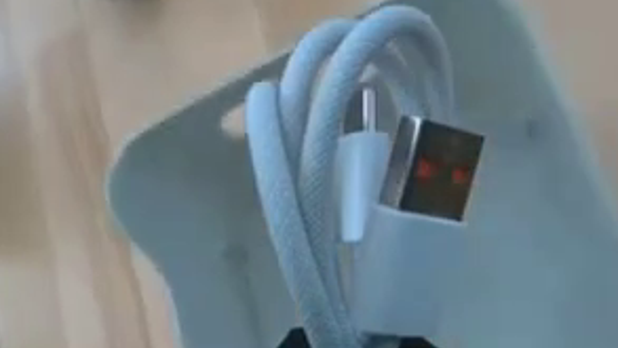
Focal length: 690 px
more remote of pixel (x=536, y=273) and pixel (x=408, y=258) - Pixel (x=536, y=273)
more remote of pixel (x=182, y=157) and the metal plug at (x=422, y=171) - Pixel (x=182, y=157)
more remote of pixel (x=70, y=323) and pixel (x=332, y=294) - Pixel (x=70, y=323)
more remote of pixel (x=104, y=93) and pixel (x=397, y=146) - Pixel (x=104, y=93)
